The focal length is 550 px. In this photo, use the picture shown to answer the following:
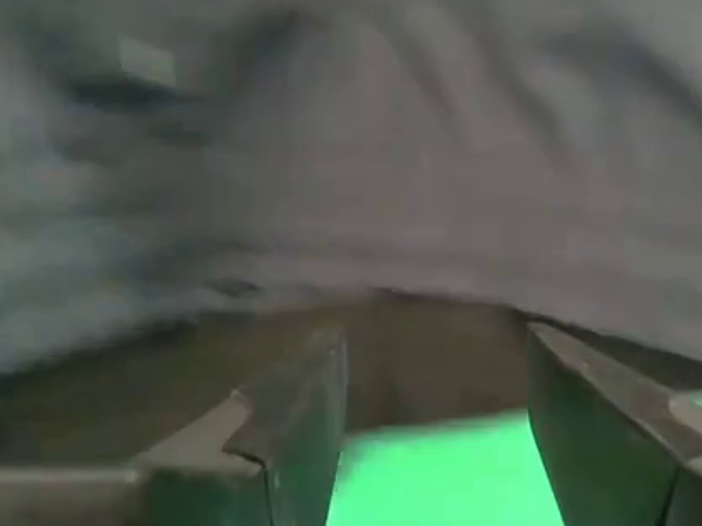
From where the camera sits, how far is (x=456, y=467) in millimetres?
189

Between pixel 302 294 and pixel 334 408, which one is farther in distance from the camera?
pixel 302 294

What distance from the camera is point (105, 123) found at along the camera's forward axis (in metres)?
0.20

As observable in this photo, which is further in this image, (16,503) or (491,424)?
(491,424)

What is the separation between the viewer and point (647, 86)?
0.640 ft

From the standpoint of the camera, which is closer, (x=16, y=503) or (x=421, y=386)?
(x=16, y=503)

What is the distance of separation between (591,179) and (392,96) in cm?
8.0

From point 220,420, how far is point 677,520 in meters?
0.06

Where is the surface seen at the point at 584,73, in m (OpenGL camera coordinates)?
(0.088, 0.072, -0.198)

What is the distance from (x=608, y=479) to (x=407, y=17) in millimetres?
178

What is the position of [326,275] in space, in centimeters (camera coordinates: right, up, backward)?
(-0.8, -0.4, -19.8)

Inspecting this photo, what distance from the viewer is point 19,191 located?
19.0 centimetres

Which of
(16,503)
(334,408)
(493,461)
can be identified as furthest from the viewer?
(493,461)

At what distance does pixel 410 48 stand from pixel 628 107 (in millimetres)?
85

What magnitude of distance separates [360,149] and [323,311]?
0.198ft

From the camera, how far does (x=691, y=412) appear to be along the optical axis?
0.07 meters

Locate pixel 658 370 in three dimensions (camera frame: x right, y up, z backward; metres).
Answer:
(0.111, -0.039, -0.188)

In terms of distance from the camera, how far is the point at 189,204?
0.655 ft

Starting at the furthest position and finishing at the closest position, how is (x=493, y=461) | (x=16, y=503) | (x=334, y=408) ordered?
(x=493, y=461) → (x=334, y=408) → (x=16, y=503)

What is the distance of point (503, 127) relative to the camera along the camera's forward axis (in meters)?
0.20

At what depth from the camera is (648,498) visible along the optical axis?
67 millimetres

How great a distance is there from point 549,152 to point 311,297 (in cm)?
10.2

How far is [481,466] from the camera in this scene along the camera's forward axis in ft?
0.62
